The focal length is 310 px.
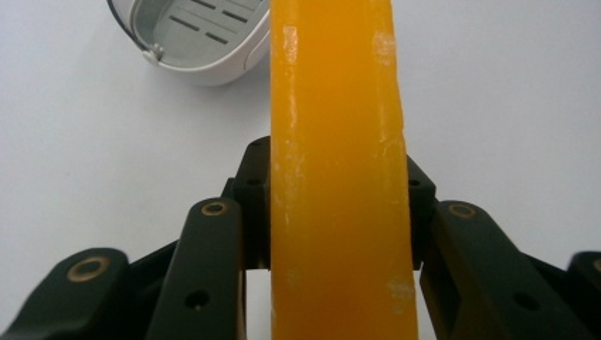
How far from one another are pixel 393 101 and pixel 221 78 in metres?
0.12

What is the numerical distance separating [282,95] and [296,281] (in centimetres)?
4.5

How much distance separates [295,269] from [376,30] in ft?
0.21

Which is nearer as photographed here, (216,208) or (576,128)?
(216,208)

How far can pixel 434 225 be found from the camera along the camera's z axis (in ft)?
0.25

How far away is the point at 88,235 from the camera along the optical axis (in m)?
0.19

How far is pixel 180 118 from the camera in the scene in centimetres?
20.5

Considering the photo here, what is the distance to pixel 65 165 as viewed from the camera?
7.89 inches

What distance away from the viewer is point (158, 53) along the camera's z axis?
0.16 metres

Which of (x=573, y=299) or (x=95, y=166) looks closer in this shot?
(x=573, y=299)

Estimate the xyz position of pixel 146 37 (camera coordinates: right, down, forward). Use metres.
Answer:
(-0.090, -0.078, 0.179)

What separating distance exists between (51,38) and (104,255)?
22.8 centimetres

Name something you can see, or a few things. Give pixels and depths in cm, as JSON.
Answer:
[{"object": "orange bar", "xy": [338, 170], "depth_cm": 7.4}, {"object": "dish", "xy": [192, 36], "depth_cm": 17.9}]

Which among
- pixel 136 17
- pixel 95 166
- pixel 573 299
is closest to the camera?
pixel 573 299

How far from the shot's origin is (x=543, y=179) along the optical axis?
202mm

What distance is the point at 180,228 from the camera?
195 millimetres

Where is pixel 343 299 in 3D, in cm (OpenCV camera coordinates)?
(1.0, 2.9, 6.9)

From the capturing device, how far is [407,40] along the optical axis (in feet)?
0.70
